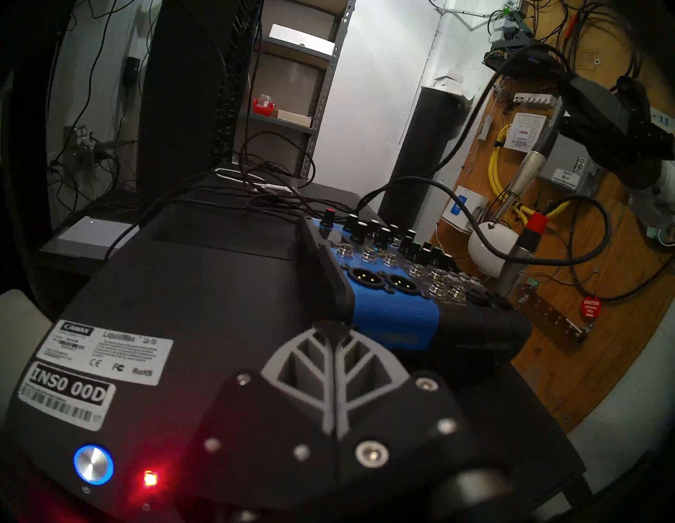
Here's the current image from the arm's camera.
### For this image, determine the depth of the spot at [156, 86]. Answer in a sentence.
It's about 37.4 cm away.

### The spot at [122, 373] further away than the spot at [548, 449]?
nope

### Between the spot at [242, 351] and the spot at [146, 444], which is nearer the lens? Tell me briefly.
the spot at [146, 444]

